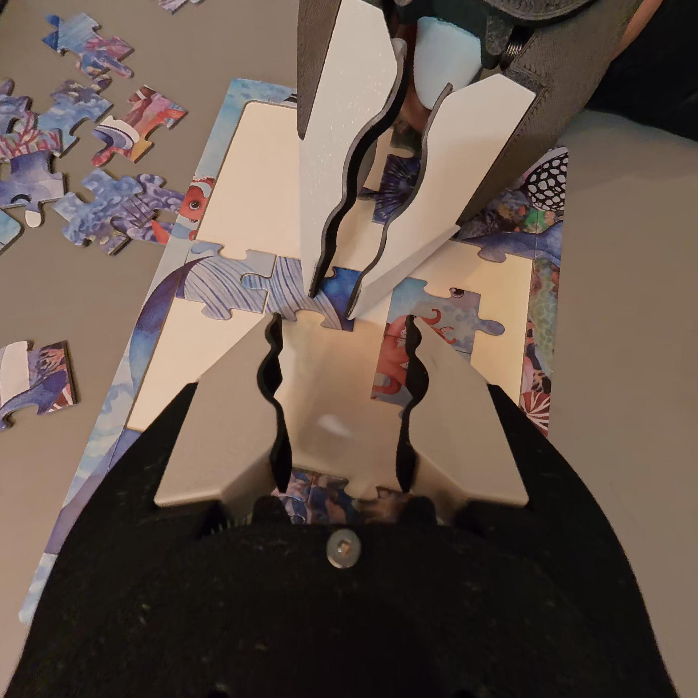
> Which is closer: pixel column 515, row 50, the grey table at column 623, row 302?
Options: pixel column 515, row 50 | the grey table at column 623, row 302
pixel column 515, row 50
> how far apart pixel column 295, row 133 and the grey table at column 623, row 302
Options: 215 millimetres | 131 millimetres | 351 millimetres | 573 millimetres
215 millimetres
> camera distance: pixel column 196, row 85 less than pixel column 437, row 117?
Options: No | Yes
No
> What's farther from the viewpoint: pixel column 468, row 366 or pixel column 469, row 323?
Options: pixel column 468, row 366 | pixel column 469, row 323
pixel column 469, row 323
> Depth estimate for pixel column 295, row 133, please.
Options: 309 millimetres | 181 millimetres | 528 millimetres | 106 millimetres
181 millimetres
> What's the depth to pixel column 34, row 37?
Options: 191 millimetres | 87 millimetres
191 millimetres
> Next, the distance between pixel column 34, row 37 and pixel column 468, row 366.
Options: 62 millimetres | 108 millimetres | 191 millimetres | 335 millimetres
335 millimetres
